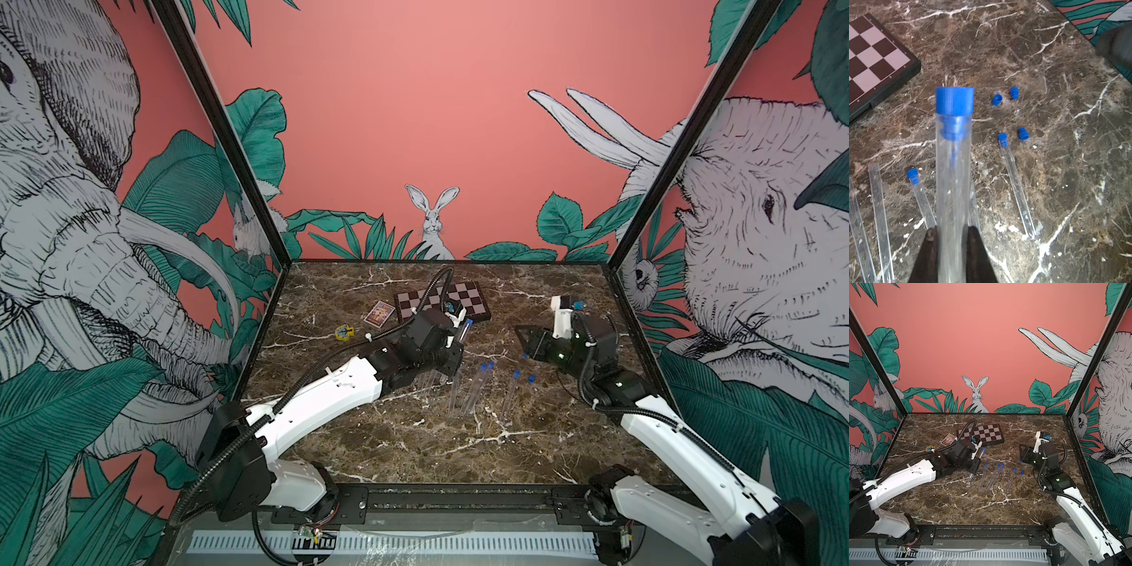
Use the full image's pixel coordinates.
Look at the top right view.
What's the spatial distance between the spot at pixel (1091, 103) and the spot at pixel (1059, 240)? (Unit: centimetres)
They're about 27 cm apart.
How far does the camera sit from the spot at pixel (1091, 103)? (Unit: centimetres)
Somewhere near 46 cm.
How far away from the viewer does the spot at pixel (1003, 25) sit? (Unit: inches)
About 18 in.
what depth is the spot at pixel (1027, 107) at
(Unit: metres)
0.39 m, roughly.
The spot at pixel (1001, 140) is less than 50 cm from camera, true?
yes
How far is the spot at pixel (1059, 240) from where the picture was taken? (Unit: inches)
The depth is 13 in.
